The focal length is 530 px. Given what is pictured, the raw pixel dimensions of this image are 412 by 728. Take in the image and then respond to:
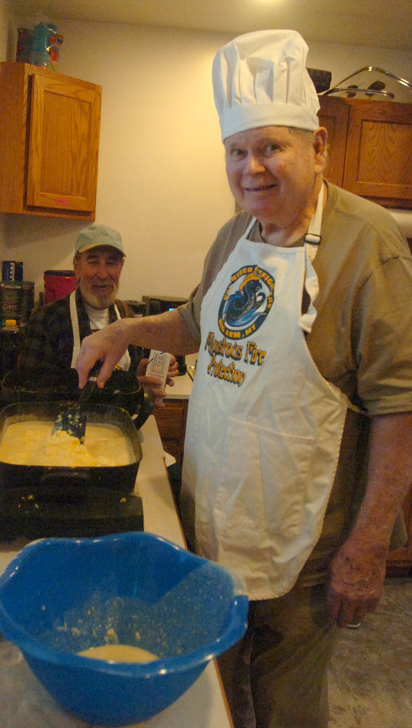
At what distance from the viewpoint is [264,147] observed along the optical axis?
3.02 ft

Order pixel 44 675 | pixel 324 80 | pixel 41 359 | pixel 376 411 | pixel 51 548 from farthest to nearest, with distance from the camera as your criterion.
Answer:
pixel 324 80
pixel 41 359
pixel 376 411
pixel 51 548
pixel 44 675

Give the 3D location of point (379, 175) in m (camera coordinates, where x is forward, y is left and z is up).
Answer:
(2.64, -0.86, 0.94)

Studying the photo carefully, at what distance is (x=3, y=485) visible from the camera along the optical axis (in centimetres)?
85

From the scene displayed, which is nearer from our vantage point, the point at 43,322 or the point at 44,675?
the point at 44,675

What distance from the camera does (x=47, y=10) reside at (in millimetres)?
2578

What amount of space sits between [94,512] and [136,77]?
104 inches

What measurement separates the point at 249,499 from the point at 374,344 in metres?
0.34

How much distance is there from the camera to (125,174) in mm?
2869

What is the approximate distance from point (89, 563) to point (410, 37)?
9.95ft

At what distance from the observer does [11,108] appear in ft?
7.78

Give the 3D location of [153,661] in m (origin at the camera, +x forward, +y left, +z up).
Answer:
(0.48, 0.05, -0.27)

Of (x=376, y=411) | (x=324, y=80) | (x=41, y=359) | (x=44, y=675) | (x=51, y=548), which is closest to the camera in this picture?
(x=44, y=675)

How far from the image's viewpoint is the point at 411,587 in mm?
2537

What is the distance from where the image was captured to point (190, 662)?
48 cm

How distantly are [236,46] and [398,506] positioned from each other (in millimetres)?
876

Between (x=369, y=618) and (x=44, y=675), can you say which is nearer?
(x=44, y=675)

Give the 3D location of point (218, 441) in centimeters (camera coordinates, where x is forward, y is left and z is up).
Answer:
(97, -2, -14)

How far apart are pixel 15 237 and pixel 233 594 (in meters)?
2.64

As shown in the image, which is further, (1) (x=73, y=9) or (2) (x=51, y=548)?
(1) (x=73, y=9)

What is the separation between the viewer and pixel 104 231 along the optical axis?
2.26 metres

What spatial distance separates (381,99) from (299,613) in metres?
2.66

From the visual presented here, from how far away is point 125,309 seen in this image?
2453mm
